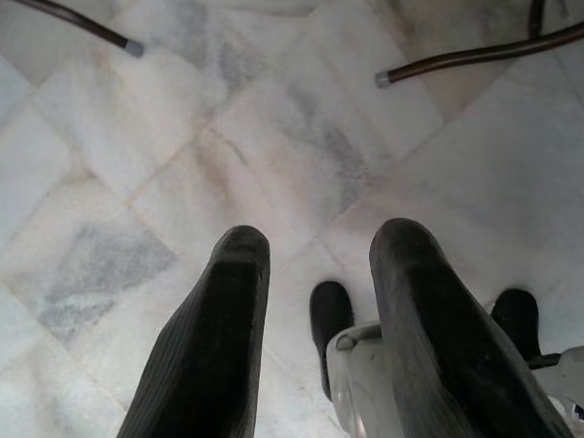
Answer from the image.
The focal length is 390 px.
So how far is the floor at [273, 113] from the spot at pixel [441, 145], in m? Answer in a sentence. The direct distance between the floor at [273, 113] and the spot at pixel [441, 145] works out to 0.292 m.
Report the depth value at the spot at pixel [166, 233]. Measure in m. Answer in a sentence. The camera's distance to the spot at pixel [166, 233] comes out to 0.666 m.
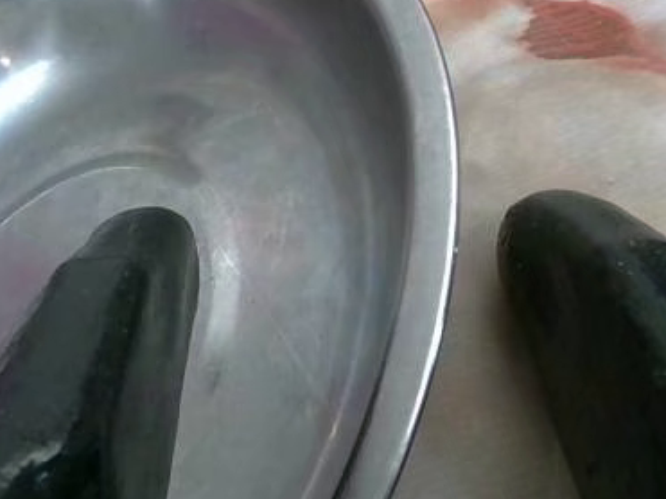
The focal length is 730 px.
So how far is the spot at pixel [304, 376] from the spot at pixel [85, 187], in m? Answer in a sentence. The direct distance between the spot at pixel [304, 376] and the spot at pixel [85, 187] works out to 0.089 m.
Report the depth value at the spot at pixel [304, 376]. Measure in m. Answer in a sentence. The camera's distance to the spot at pixel [304, 376] comes out to 0.108 m.
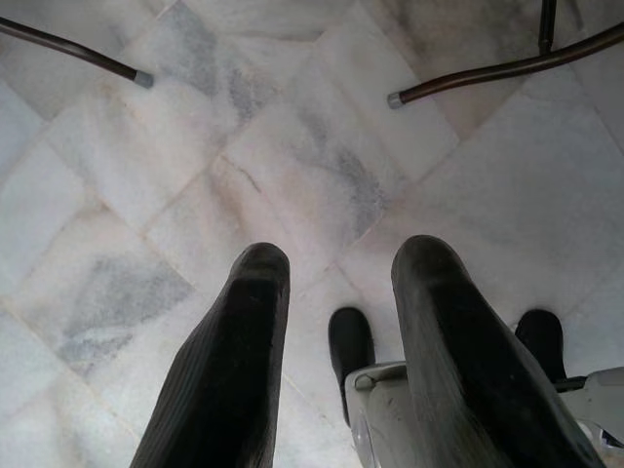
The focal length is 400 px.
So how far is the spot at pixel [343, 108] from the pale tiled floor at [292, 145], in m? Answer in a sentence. The direct distance between the spot at pixel [343, 108] and the pale tiled floor at [292, 145] works out to 0.110 m.
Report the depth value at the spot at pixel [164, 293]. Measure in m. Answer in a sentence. The camera's distance to the spot at pixel [164, 293] comes out to 0.669 m.
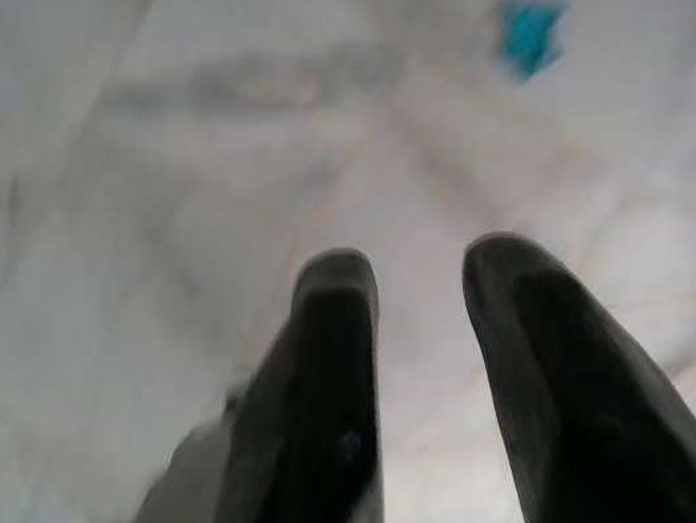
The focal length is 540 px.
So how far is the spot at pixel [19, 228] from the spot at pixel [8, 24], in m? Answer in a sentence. The direct distance between the spot at pixel [19, 228] and the spot at pixel [8, 24] works out to 0.355 m.
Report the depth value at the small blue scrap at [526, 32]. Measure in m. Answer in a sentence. The camera's distance to the small blue scrap at [526, 32] comes out to 0.601 m.
